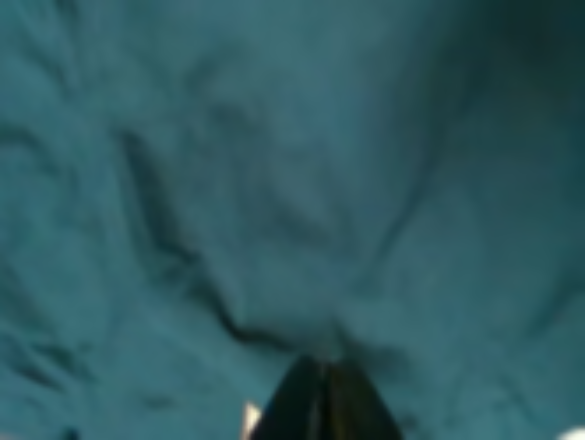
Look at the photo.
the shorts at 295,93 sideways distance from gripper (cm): 1.5 to the left
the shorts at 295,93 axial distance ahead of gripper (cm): 17.8
